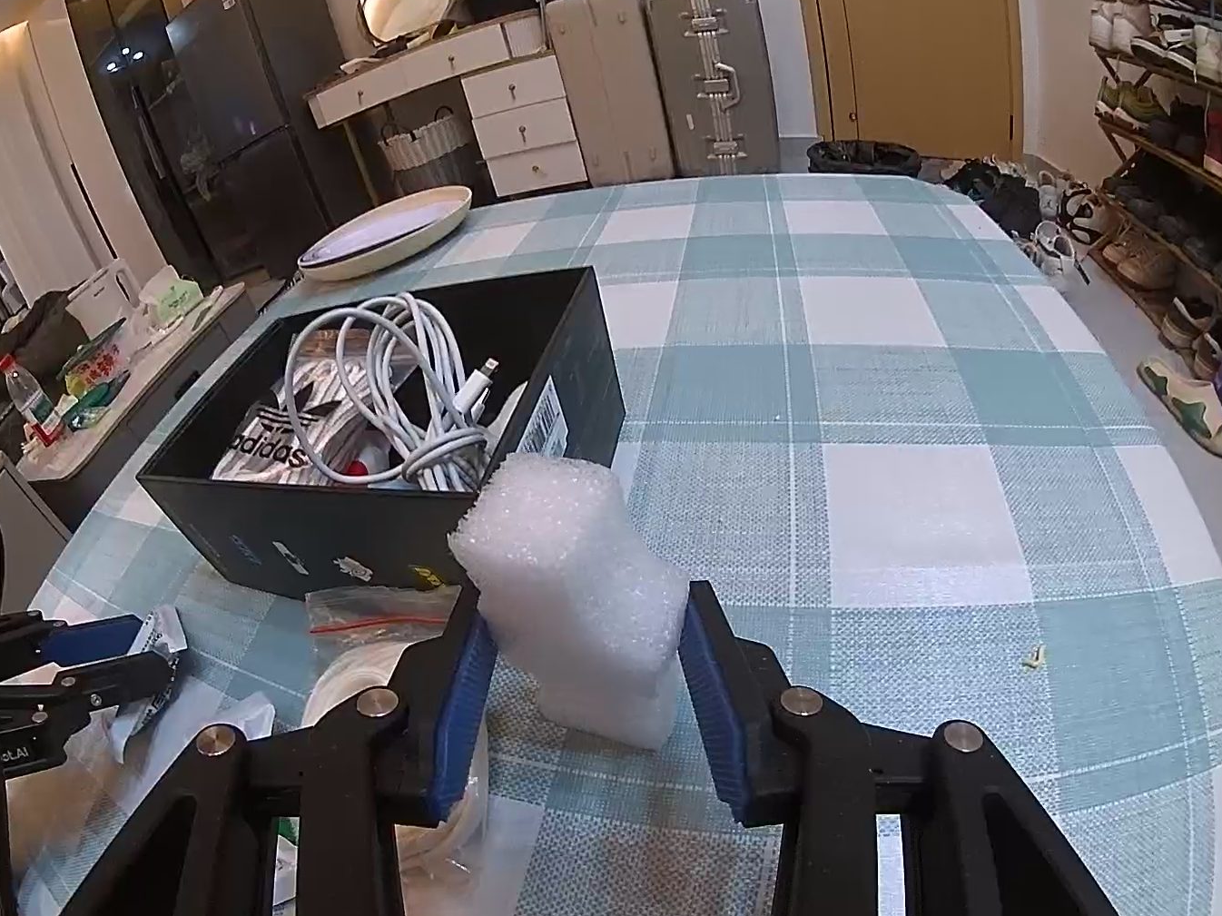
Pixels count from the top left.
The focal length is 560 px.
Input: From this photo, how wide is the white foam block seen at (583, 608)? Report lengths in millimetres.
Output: That'd be about 38 mm.
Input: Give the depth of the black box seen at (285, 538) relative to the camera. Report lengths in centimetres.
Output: 17 cm, roughly.
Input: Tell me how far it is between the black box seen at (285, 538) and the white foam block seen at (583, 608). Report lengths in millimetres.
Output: My estimate is 122 mm.
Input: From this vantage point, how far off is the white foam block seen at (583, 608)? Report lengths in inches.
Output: Approximately 4 in.
